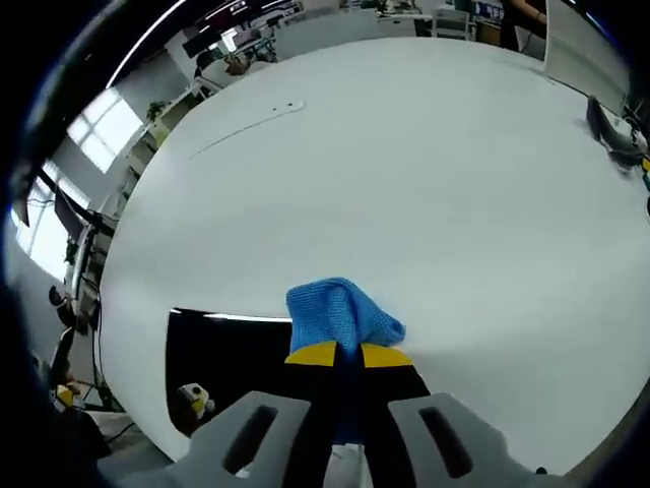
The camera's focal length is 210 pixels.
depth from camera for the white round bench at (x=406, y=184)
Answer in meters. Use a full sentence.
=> The camera sees the white round bench at (x=406, y=184) at a depth of 0.182 m.
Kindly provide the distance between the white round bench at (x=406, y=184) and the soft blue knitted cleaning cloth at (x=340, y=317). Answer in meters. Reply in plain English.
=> Straight-line distance, the white round bench at (x=406, y=184) to the soft blue knitted cleaning cloth at (x=340, y=317): 0.134 m.
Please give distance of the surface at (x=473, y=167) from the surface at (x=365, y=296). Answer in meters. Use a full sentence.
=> In the real scene, the surface at (x=473, y=167) and the surface at (x=365, y=296) are separated by 0.171 m, point to point.
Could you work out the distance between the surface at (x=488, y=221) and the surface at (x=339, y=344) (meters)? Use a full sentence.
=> The distance from the surface at (x=488, y=221) to the surface at (x=339, y=344) is 0.152 m.
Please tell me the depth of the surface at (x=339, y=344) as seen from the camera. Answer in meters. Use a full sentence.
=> From where the picture was taken, the surface at (x=339, y=344) is about 0.106 m away.
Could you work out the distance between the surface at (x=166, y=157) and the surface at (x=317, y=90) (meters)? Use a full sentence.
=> From the surface at (x=166, y=157) to the surface at (x=317, y=90) it is 0.518 m.
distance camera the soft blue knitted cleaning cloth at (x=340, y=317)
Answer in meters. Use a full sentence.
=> The soft blue knitted cleaning cloth at (x=340, y=317) is at a depth of 0.113 m.
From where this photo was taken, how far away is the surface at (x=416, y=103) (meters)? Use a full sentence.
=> The camera sees the surface at (x=416, y=103) at a depth of 0.238 m.
